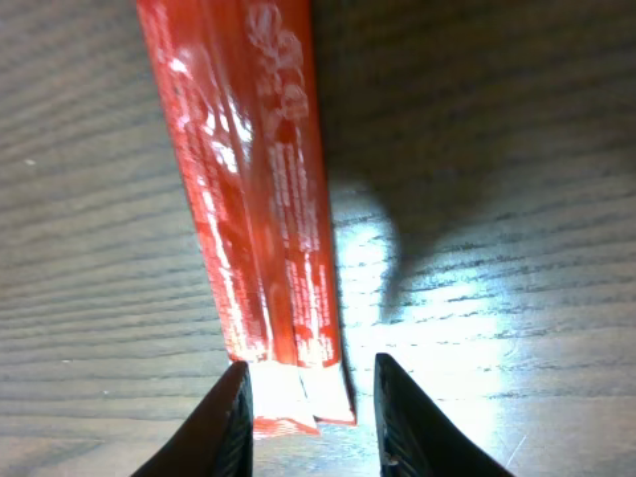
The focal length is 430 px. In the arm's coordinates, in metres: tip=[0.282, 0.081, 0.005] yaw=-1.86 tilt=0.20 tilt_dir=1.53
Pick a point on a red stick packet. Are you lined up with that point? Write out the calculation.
Red stick packet: at (231, 47)
Going straight down, the gripper lands at: (311, 353)
Error right in the image ≈ -0.014 m
Error up in the image ≈ 0.070 m
Image right, in the arm's axes = (cos(yaw), sin(yaw)) = (cos(-1.86), sin(-1.86)) = (-0.285, -0.958)
Image up, in the arm's axes = (-sin(yaw), cos(yaw)) = (0.958, -0.285)
Move = error right × image right + error up × image up = -0.014 × (-0.285, -0.958) + 0.070 × (0.958, -0.285) = (0.071, -0.007) m
Goal = tip + move = (0.282, 0.081) + (0.071, -0.007) = (0.353, 0.074) m
Distance to move = √(0.071² + (-0.007)²) = 0.071 m
Lined up (within 0.02 m)? 0.071 ≥ 0.02, so no
